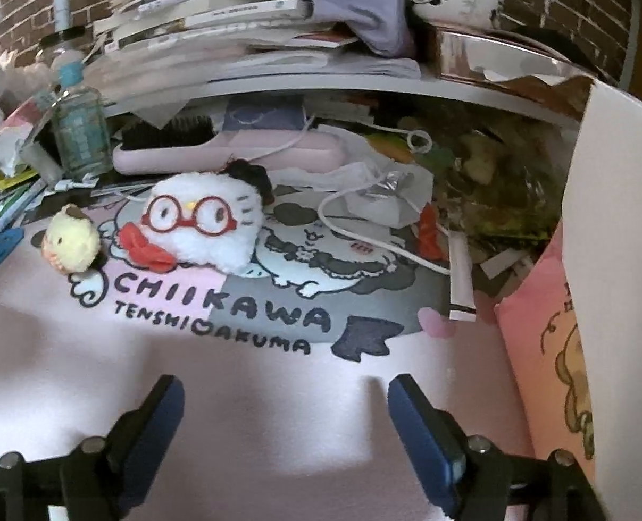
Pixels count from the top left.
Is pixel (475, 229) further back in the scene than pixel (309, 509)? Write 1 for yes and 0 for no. 1
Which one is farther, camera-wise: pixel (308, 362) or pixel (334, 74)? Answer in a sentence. I'd go with pixel (334, 74).
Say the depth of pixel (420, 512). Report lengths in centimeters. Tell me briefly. Depth: 9.2 cm.
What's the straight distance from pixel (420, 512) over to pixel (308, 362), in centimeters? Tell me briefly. Just about 8.1 cm.
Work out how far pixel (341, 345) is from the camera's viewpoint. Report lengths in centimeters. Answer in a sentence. That's 14.6 cm.
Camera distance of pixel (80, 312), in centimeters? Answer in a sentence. It's 13.9 cm away.
